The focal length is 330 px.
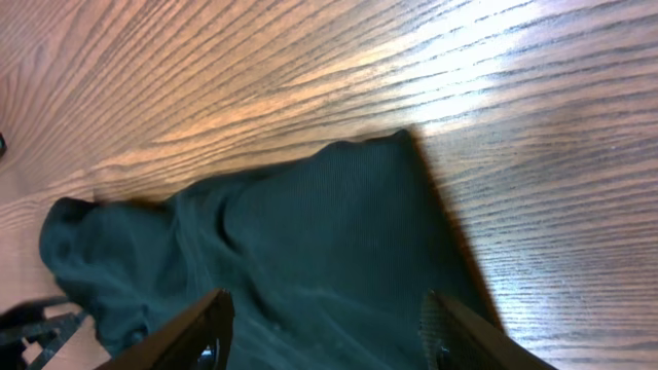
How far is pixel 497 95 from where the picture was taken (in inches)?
6.00

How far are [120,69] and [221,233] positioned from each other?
0.16 m

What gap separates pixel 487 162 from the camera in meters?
0.16

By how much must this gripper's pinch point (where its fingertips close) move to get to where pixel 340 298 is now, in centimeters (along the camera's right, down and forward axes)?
(0.9, 3.1, 9.6)

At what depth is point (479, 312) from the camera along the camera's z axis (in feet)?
0.58

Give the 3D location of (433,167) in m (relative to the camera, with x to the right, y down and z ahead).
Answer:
(0.056, -0.009, 0.175)

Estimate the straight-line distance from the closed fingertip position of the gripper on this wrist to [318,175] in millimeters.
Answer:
98

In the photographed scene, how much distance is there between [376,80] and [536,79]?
2.86 inches

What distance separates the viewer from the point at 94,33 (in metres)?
0.27

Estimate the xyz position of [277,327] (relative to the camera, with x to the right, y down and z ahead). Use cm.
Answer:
(-3.3, 9.7, 22.4)

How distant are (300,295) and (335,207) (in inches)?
2.55

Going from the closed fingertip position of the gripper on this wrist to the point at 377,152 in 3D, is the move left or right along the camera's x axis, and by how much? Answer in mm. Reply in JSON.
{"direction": "right", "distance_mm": 27}

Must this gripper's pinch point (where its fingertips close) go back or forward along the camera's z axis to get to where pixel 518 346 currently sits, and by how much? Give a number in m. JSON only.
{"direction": "back", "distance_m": 0.034}

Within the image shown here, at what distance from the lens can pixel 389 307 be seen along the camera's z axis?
0.591 feet

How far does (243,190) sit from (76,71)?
0.21 metres

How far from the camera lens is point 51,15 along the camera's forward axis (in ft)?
0.95

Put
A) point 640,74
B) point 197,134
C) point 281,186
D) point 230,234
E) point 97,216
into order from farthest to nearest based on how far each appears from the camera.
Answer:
point 97,216 > point 197,134 > point 230,234 > point 281,186 > point 640,74

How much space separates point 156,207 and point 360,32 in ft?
0.74

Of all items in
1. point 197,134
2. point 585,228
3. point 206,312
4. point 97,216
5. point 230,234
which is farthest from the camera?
point 97,216

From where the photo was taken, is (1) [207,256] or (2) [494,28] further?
(1) [207,256]

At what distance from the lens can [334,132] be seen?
195 mm

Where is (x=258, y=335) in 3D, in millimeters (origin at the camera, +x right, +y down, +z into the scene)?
(-48, 108, 235)

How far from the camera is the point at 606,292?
15.3cm

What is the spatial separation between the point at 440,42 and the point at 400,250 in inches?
4.09

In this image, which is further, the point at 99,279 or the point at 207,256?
the point at 99,279

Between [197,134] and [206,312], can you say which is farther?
[197,134]

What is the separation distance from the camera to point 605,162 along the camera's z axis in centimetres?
14.1
